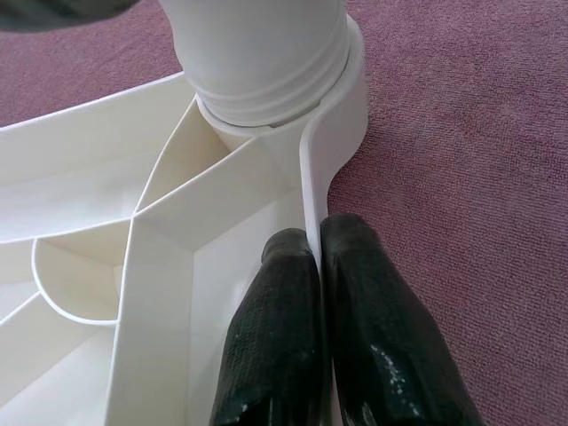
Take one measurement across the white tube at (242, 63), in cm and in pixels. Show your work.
True size ≈ 4.8 cm
Edge pixels: (181, 63), (344, 63)
Apparent size = 344 - 181 = 163 px
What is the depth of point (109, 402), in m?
0.098
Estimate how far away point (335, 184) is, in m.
0.138
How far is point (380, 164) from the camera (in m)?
0.136
